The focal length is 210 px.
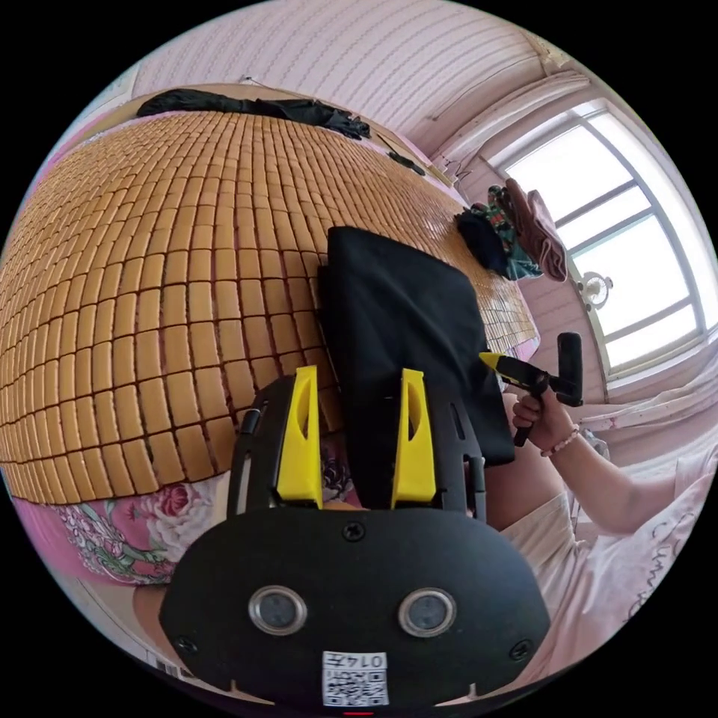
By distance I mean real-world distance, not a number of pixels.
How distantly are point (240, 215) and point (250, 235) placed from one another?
0.05 metres

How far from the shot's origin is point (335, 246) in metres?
0.21

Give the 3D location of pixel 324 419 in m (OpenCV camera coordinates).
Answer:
(-0.037, 0.052, 0.196)

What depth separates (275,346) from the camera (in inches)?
7.69

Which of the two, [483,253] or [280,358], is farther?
[483,253]

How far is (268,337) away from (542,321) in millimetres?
2196

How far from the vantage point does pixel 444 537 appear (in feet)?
0.14

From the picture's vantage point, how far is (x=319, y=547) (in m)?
0.04

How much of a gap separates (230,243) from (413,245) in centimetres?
37.6

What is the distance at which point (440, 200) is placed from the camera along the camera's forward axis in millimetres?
759

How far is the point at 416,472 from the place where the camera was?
0.07 m

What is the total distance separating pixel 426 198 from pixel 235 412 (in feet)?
3.05

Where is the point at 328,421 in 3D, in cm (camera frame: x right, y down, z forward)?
(-3.4, 5.4, 19.8)

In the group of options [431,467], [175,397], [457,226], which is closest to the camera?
[431,467]

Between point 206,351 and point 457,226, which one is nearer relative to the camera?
point 206,351

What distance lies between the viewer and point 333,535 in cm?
4.4

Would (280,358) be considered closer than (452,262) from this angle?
Yes

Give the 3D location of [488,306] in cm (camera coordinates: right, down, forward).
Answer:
(38.9, -18.5, 57.3)

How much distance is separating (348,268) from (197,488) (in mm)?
247

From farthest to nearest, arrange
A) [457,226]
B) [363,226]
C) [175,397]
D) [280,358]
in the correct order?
[457,226], [363,226], [280,358], [175,397]

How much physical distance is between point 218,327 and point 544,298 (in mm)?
2207

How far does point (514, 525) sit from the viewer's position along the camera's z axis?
0.841ft

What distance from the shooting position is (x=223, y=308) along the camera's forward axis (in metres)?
0.17
